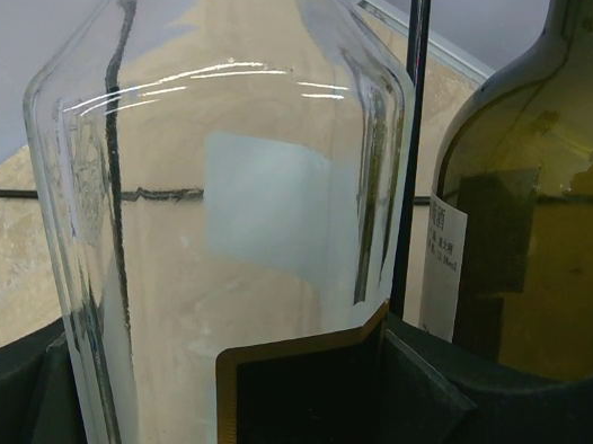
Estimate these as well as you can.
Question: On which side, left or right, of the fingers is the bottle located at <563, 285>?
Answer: right

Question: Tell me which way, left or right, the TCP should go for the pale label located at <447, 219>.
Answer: right

